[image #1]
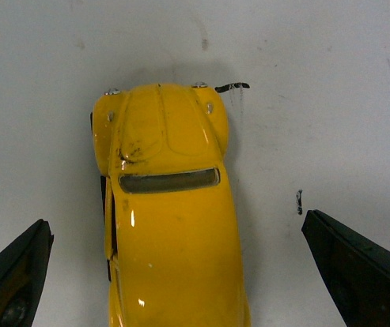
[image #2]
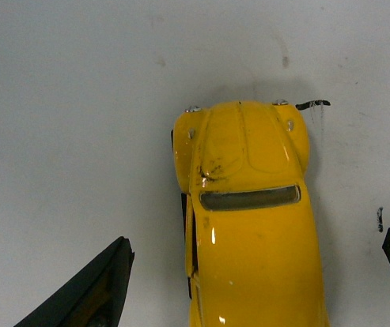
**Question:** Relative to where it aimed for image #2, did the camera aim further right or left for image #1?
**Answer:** right

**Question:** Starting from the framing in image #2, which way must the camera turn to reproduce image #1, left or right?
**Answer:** right

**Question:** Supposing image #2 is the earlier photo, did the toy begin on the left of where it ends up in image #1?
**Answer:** no

